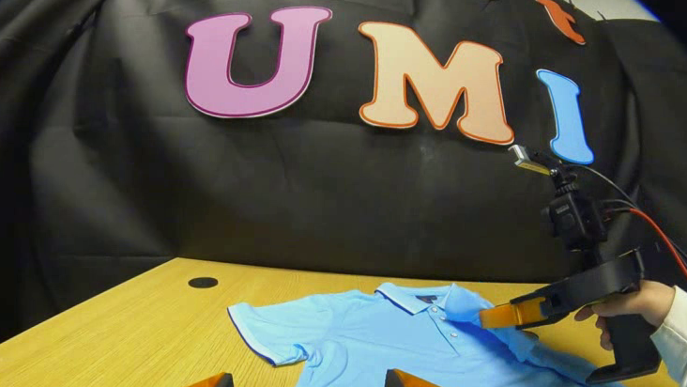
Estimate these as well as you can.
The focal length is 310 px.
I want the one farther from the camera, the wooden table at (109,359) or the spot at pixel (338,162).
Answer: spot at pixel (338,162)
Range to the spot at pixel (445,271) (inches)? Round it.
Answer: 23
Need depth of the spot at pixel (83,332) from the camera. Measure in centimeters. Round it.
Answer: 22
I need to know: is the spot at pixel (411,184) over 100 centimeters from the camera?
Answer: No
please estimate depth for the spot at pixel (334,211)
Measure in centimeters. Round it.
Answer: 57
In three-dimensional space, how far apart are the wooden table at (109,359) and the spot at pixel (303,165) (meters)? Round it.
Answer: 0.48
